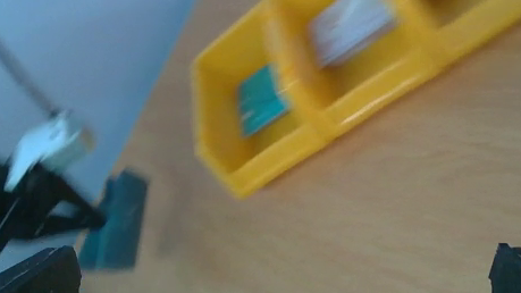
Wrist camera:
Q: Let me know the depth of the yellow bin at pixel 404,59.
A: 37.7 cm
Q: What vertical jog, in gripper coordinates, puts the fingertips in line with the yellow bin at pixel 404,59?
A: down by 5.2 cm
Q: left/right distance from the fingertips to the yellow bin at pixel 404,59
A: right by 10.0 cm
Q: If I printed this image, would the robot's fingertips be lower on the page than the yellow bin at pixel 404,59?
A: yes
